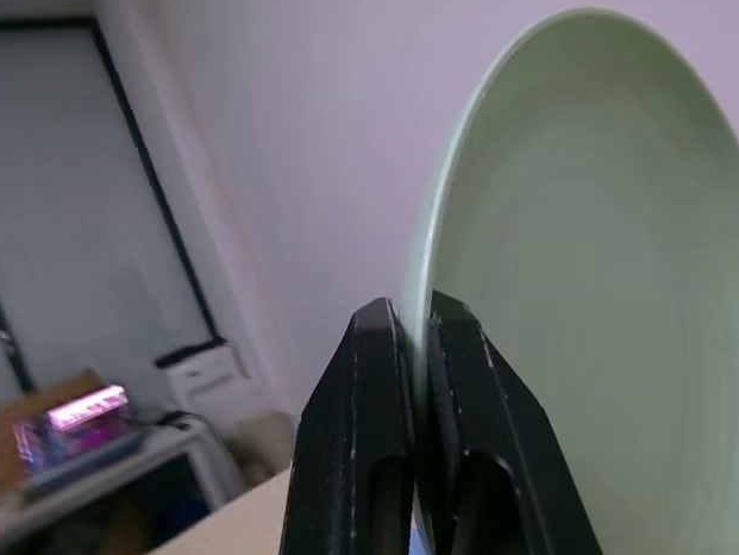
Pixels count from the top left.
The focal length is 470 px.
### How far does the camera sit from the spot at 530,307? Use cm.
Roughly 12.7 centimetres

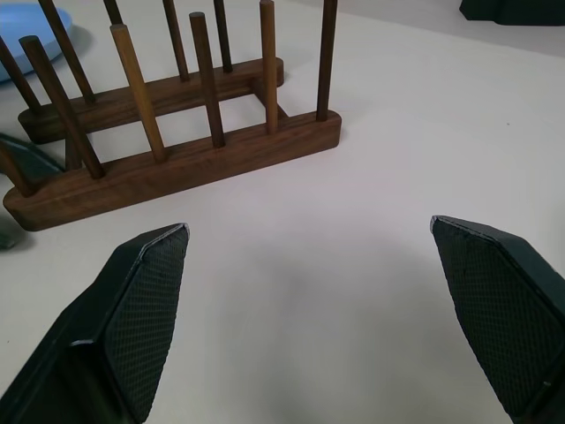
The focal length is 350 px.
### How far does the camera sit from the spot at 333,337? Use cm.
Roughly 14.8 centimetres

